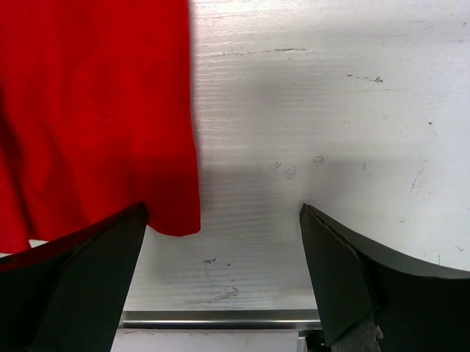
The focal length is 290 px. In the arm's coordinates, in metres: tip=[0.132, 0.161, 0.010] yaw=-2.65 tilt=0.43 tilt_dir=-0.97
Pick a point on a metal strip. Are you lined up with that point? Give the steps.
Metal strip: at (299, 319)
Where the gripper would land: (223, 210)
Gap right in the picture ≈ 0.048 m
Gap up in the picture ≈ -0.086 m
Picture right, in the arm's axes = (cos(yaw), sin(yaw)) = (cos(-2.65), sin(-2.65)) = (-0.882, -0.472)
Picture up, in the arm's axes = (-sin(yaw), cos(yaw)) = (0.472, -0.882)
Move = gap right × picture right + gap up × picture up = 0.048 × (-0.882, -0.472) + (-0.086) × (0.472, -0.882) = (-0.083, 0.053) m
New position = tip + move = (0.132, 0.161) + (-0.083, 0.053) = (0.049, 0.214) m
Distance to move = √((-0.083)² + 0.053²) = 0.098 m
Lined up (within 0.02 m)? 0.098 ≥ 0.02, so no
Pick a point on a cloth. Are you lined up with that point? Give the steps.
Cloth: at (97, 138)
Where the gripper would land: (223, 210)
Gap right in the picture ≈ -0.057 m
Gap up in the picture ≈ 0.041 m
Picture right, in the arm's axes = (cos(yaw), sin(yaw)) = (cos(-2.65), sin(-2.65)) = (-0.882, -0.472)
Picture up, in the arm's axes = (-sin(yaw), cos(yaw)) = (0.472, -0.882)
Move = gap right × picture right + gap up × picture up = -0.057 × (-0.882, -0.472) + 0.041 × (0.472, -0.882) = (0.070, -0.009) m
New position = tip + move = (0.132, 0.161) + (0.070, -0.009) = (0.202, 0.152) m
Distance to move = √(0.070² + (-0.009)²) = 0.071 m
Lined up (within 0.02 m)? 0.071 ≥ 0.02, so no
